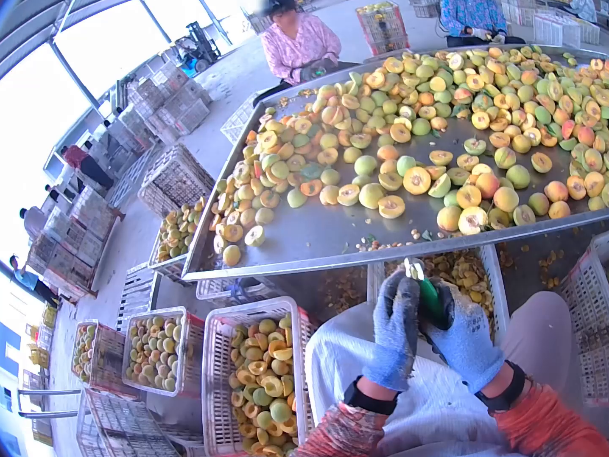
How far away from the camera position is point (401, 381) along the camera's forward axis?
241mm

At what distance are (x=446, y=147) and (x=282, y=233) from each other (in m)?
0.536

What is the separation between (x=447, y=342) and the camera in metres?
0.229

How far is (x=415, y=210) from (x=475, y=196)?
0.154 metres

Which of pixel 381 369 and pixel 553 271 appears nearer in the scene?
pixel 381 369

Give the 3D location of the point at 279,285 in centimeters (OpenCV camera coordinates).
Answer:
(-10.2, 22.0, 100.1)

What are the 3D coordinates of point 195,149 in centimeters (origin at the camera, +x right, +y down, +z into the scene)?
(-139.2, -97.1, 295.8)

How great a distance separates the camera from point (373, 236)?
1.962 feet

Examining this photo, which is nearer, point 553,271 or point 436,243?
point 436,243

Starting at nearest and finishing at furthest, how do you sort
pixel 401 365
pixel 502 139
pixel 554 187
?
pixel 401 365 → pixel 554 187 → pixel 502 139

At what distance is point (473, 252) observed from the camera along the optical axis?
27.54 inches

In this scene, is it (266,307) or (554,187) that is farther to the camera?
(266,307)

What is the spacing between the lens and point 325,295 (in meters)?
1.024

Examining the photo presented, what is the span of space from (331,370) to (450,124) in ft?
2.641

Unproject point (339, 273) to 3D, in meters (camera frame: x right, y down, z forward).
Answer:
(0.138, 0.179, 1.028)

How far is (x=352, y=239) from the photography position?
0.624 meters

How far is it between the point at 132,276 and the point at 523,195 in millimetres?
2269

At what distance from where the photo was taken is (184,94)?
360.2 cm

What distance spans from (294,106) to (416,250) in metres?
1.101

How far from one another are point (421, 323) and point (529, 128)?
2.363ft

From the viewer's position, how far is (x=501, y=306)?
46.5 centimetres

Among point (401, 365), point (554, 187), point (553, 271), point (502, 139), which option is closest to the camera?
point (401, 365)

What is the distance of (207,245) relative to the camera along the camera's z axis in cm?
85.7
